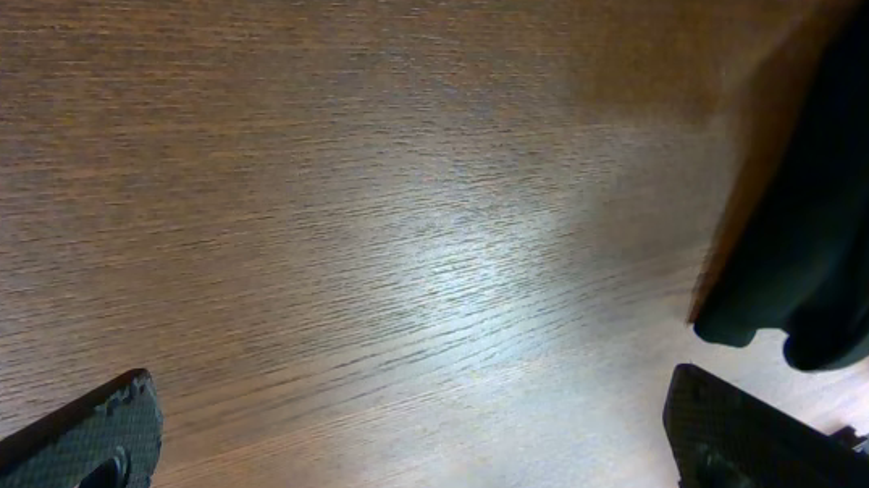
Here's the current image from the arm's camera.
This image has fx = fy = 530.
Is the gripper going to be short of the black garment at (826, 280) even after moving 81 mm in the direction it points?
yes
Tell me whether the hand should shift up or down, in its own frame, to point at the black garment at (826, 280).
down
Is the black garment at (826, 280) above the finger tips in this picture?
yes
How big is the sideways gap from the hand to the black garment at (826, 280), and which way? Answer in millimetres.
right by 222
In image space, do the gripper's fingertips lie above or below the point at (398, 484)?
above
